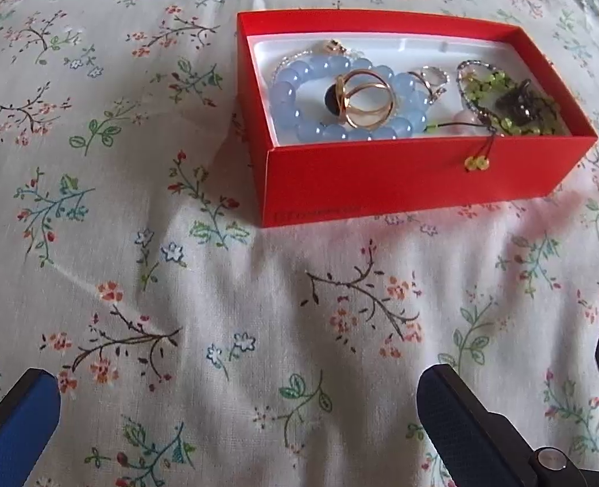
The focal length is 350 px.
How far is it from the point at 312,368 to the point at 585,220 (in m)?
0.190

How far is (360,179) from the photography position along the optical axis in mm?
173

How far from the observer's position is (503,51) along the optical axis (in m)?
0.222

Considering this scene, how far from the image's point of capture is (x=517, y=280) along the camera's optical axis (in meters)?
0.195

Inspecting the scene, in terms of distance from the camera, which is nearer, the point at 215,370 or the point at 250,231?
the point at 215,370

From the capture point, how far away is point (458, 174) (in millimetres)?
183

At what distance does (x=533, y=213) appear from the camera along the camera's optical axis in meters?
0.219

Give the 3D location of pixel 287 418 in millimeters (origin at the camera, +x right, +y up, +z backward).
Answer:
(-3, -70, -158)

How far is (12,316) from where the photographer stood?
0.152 meters

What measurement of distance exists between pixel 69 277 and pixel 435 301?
0.541 ft

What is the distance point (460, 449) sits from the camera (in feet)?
0.268

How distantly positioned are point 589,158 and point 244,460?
0.288m

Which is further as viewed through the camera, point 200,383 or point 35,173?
point 35,173

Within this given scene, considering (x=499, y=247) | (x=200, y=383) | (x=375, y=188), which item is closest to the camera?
(x=200, y=383)

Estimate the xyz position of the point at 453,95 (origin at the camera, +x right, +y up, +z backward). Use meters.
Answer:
(0.084, 0.077, -0.203)

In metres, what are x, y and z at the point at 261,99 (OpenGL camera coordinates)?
(-0.014, 0.057, -0.158)

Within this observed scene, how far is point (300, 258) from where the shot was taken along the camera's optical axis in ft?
0.616

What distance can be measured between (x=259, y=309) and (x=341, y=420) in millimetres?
58

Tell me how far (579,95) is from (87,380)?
385 mm

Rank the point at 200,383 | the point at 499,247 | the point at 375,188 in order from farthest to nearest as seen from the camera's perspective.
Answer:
the point at 499,247, the point at 375,188, the point at 200,383

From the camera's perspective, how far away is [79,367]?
0.488 ft

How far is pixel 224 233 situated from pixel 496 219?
0.145 metres

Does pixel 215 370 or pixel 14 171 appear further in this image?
pixel 14 171
